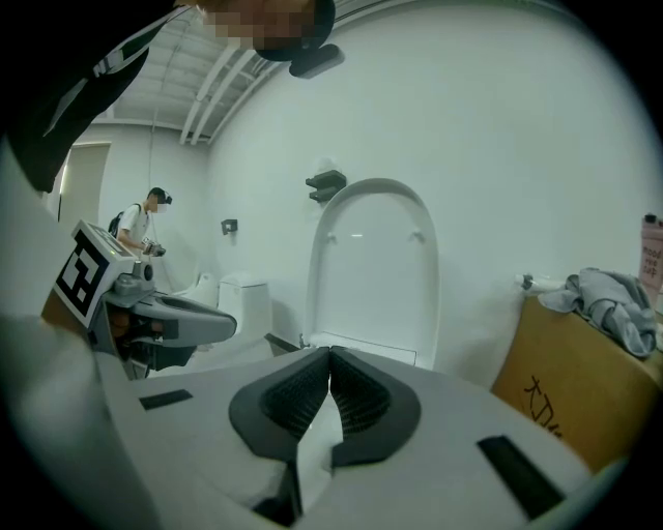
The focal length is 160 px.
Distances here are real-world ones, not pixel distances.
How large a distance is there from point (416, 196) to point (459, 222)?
0.244 meters

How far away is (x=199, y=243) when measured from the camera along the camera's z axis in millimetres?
1823

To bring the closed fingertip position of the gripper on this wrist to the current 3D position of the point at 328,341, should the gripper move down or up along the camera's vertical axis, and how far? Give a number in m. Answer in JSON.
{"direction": "down", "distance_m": 0.182}

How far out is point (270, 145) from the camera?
0.951m

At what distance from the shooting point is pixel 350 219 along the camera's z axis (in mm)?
475

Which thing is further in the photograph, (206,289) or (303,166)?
(206,289)

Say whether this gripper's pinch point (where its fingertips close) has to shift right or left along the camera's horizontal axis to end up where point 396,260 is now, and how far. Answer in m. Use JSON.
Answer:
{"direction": "right", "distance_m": 0.187}

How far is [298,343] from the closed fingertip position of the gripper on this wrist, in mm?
1052

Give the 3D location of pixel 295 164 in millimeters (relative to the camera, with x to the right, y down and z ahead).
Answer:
(-208, -628, 832)

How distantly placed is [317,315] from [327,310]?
0.149 ft

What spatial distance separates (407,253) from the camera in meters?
0.392

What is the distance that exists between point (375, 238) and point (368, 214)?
0.255 feet

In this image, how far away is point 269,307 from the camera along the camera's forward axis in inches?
33.90

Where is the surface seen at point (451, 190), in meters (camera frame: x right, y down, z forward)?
(0.428, -0.273, 0.440)

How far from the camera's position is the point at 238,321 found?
75.3cm

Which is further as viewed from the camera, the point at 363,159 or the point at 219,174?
the point at 219,174

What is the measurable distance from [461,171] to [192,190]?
296.1 cm

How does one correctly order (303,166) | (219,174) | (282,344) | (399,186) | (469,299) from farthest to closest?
(219,174) → (282,344) → (303,166) → (469,299) → (399,186)

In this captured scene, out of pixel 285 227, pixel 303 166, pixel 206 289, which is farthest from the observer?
pixel 206 289

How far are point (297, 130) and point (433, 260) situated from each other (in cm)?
106.3

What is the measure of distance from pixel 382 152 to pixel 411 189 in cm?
34.6

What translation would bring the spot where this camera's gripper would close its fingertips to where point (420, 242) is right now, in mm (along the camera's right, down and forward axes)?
(242, -119, 267)

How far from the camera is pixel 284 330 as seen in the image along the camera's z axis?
109.7cm

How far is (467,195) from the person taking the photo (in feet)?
1.342

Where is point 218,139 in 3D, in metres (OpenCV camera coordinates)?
(-1.663, -1.912, 1.625)

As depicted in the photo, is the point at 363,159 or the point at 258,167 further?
the point at 258,167

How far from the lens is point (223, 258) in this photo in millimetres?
1629
